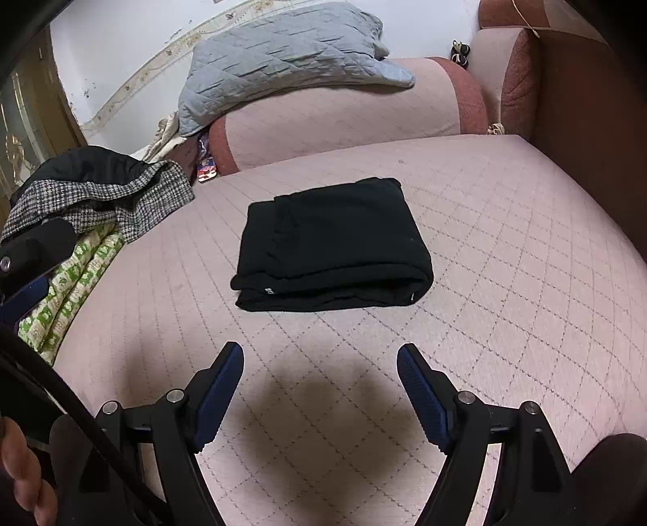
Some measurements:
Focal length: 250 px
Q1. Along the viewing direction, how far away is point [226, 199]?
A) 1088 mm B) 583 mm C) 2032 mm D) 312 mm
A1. B

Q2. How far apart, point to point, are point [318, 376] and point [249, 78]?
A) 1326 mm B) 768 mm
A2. B

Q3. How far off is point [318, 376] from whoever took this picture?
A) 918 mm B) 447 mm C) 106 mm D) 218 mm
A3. D

